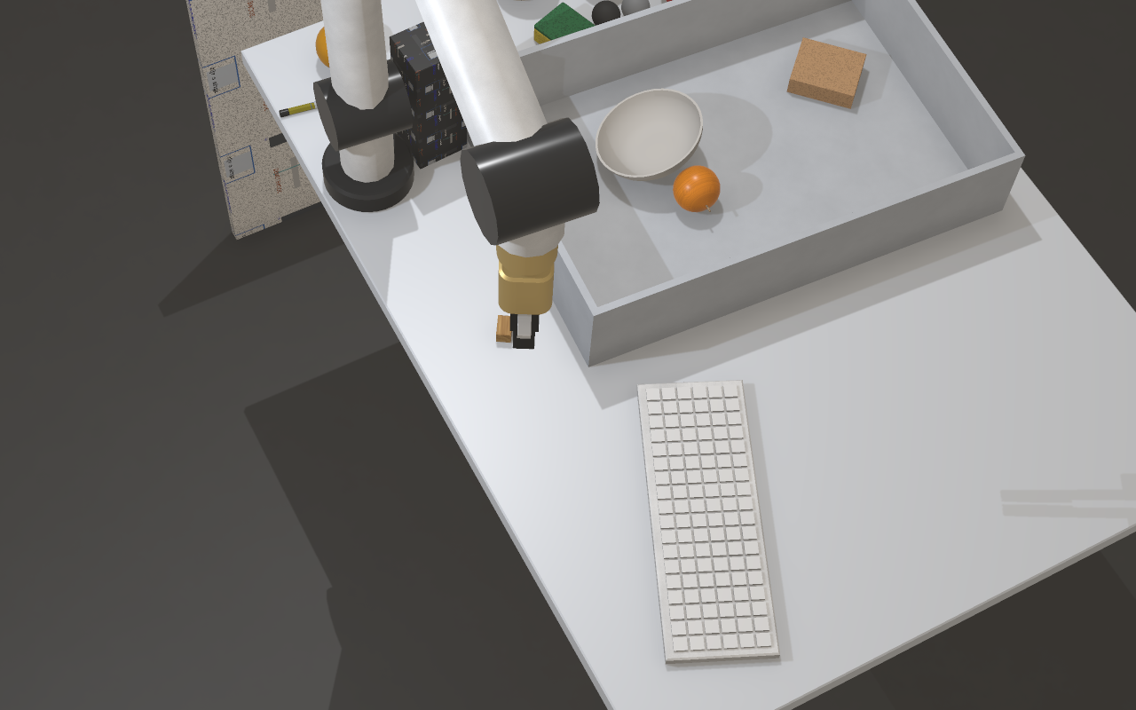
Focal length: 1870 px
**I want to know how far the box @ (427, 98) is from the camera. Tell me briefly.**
It's roughly 2.34m from the lens.

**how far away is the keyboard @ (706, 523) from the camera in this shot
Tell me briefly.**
Approximately 2.19m.

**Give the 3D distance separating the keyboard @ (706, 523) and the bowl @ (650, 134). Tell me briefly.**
Close to 0.57m.

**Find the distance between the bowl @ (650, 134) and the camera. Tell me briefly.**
2.48m from the camera.

